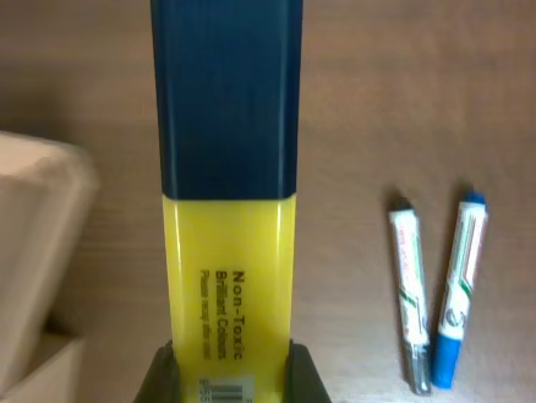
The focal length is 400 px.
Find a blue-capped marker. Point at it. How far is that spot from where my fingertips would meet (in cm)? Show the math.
Where the fingertips would meet: pixel (234, 365), depth ≈ 9.5 cm
Blue-capped marker: pixel (474, 214), depth ≈ 27.1 cm
Forward = object depth - fingertip depth = 27.1 - 9.5 = 17.6 cm
Right of the fingertips ≈ 16.4 cm
Down from the fingertips ≈ -3.8 cm
Total distance = √(forward² + right² + down²) = √(17.6² + 16.4² + (-3.8)²) = 24.4 cm
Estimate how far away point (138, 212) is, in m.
0.30
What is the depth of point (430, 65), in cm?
28.3
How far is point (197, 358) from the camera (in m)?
0.08
